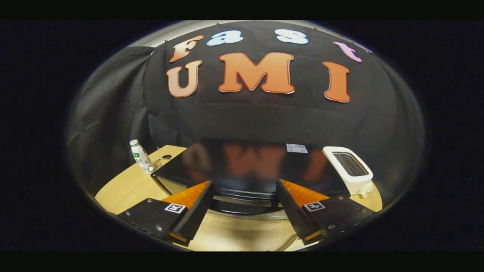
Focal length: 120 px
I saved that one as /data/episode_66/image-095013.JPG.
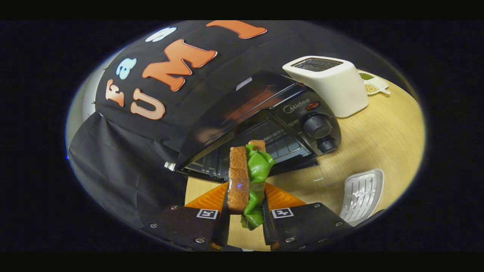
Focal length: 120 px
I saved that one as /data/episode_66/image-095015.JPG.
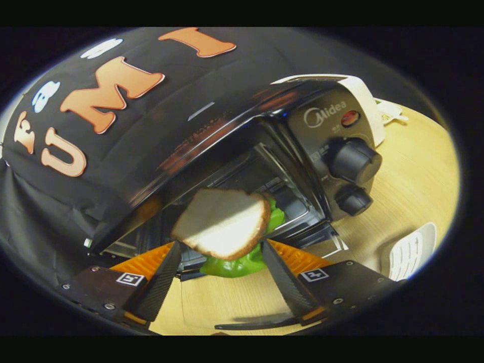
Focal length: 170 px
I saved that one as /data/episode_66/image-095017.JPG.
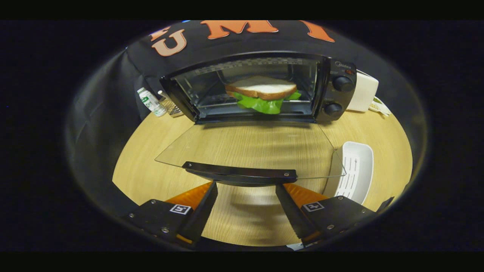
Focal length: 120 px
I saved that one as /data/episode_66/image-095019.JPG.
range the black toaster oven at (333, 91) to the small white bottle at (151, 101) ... 24.7 in
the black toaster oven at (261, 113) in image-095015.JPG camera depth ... 5.5 in
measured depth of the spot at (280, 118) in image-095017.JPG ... 2.9 in
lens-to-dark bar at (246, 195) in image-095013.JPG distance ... 6.2 in
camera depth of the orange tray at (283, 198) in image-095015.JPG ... 3.7 in
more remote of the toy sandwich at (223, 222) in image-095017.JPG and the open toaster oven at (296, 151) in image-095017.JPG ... the toy sandwich
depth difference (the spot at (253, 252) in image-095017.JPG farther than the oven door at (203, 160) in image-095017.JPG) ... 1.9 in
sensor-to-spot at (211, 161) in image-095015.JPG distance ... 14.9 in
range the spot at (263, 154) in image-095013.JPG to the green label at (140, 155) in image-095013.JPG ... 19.5 in
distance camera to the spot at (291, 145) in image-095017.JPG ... 3.3 in
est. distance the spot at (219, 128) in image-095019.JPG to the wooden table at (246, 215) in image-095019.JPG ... 9.7 in
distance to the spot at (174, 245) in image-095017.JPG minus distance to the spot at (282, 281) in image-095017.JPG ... 1.5 in
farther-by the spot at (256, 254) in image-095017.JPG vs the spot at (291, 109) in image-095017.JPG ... 2.6 in
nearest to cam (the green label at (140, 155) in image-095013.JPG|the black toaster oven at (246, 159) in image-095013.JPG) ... the black toaster oven
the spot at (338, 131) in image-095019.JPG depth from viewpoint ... 8.8 in
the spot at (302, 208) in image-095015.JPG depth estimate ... 2.8 in
